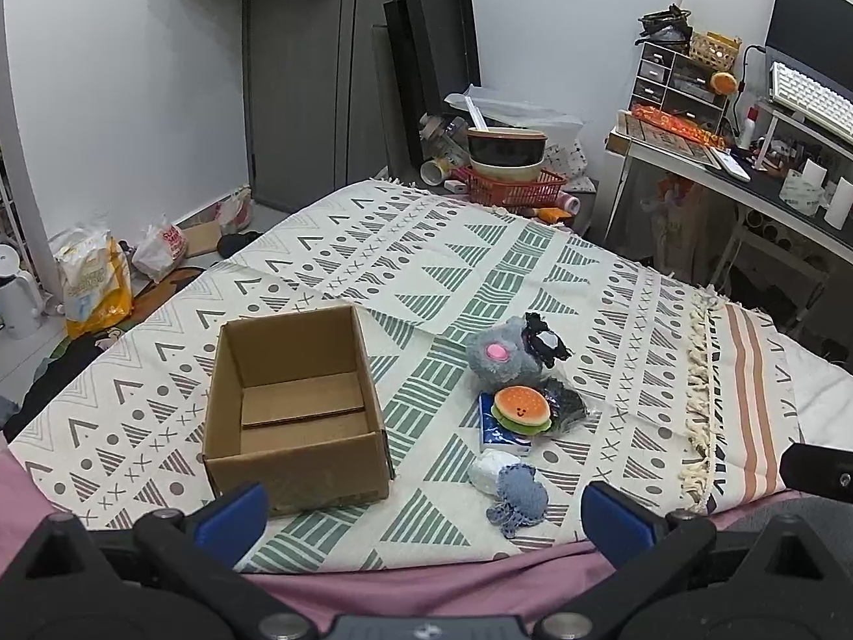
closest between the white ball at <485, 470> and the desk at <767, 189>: white ball
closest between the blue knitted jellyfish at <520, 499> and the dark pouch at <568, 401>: blue knitted jellyfish
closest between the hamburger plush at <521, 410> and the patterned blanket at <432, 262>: hamburger plush
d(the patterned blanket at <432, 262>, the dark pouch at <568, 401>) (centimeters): 34.9
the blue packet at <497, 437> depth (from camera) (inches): 19.2
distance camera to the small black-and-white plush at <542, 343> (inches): 20.8
